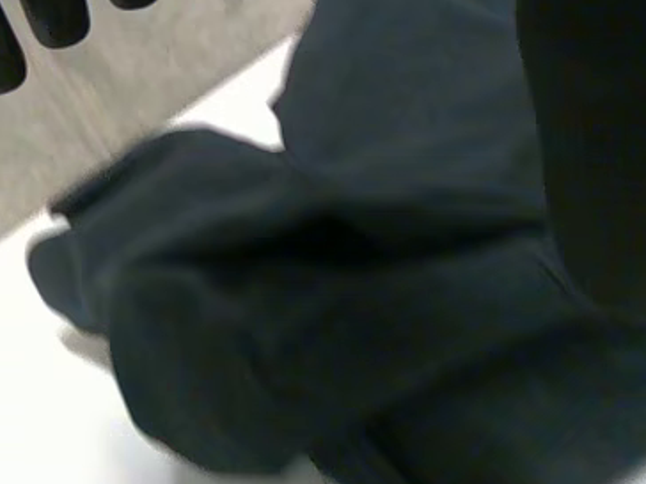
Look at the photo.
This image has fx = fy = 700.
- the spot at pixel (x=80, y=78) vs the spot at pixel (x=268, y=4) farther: spot at pixel (x=268, y=4)
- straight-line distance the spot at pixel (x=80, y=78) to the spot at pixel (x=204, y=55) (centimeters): 13.8
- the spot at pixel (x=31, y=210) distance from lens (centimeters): 65.6
